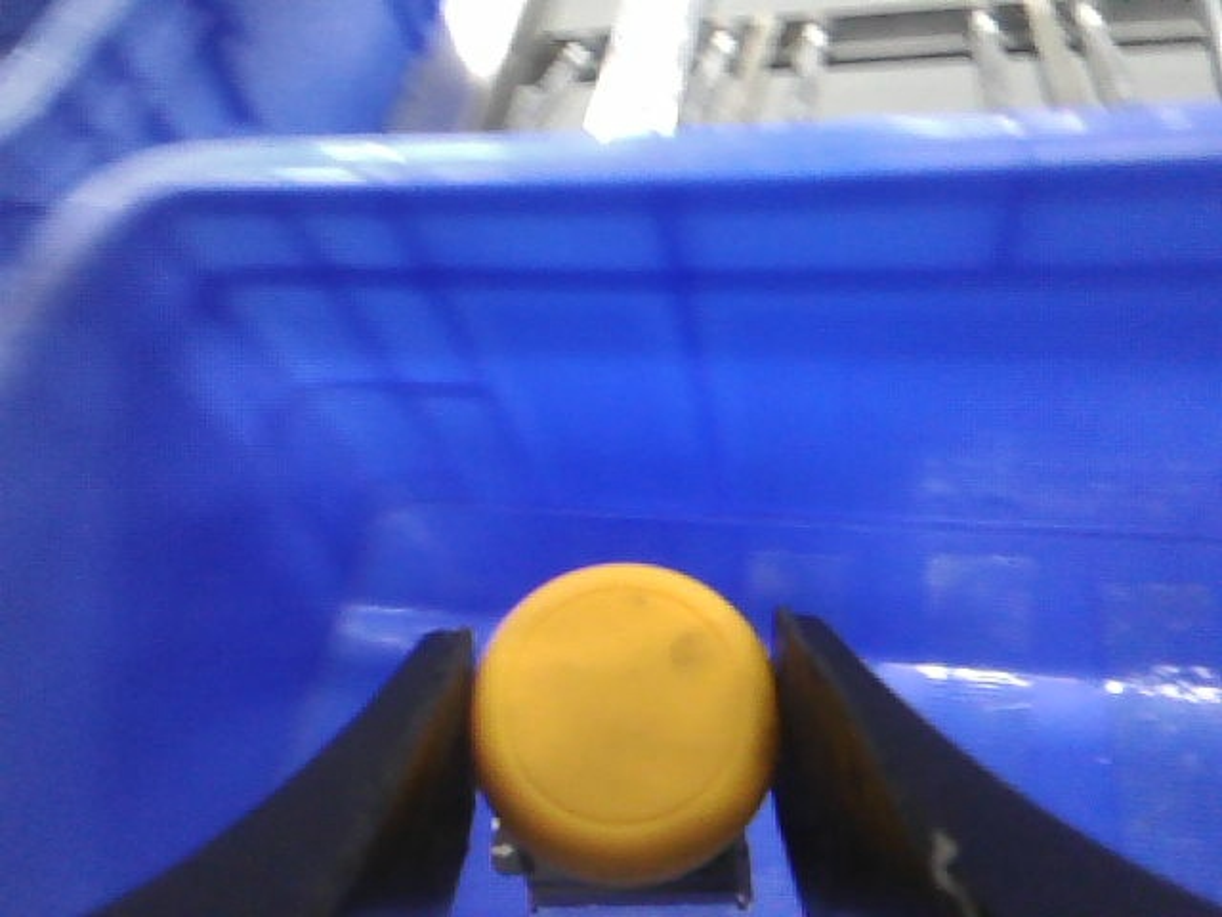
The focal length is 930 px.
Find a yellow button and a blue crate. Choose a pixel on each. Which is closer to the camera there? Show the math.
Yellow button: pixel (625, 707), depth ≈ 9.7 cm
Blue crate: pixel (881, 377), depth ≈ 22.4 cm
Comparison: 9.7 < 22.4
Closer: yellow button
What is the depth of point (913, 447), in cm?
24.6
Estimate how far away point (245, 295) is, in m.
0.24
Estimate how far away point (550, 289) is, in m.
0.22
